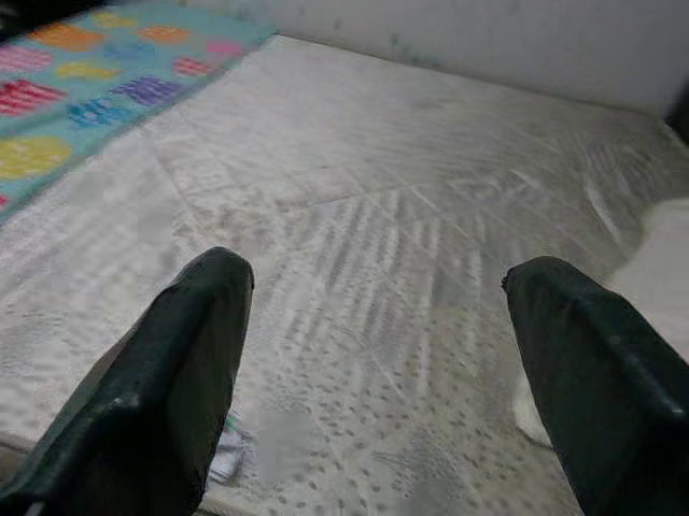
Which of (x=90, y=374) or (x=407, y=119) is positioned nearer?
(x=90, y=374)

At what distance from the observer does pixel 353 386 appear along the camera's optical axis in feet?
1.637

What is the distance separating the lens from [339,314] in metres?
0.575

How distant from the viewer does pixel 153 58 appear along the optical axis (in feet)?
3.645

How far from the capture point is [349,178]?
0.828 meters

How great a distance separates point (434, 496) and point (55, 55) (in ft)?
3.999

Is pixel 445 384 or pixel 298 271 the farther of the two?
pixel 298 271

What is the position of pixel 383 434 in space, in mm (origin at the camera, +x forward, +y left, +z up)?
(461, -38, -192)

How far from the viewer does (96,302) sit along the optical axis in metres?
0.538

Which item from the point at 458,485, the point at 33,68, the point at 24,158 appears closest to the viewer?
the point at 458,485

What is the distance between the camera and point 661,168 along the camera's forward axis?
3.524 feet

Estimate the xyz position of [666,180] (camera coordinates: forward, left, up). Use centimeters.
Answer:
(103.0, -75.3, 17.4)

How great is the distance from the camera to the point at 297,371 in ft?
1.650

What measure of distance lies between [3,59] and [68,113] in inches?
11.84

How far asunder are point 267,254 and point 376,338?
0.207 metres

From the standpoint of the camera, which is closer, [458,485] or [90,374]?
[90,374]

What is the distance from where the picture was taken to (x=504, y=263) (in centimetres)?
70.7

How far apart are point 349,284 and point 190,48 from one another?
3.105 ft

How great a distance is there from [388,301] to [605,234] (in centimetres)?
49.3

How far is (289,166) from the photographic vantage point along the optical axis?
83.4cm

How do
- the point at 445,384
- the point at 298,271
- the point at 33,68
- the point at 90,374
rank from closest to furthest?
the point at 90,374 → the point at 445,384 → the point at 298,271 → the point at 33,68

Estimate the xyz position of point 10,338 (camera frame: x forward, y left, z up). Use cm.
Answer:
(48.8, 37.9, -9.5)
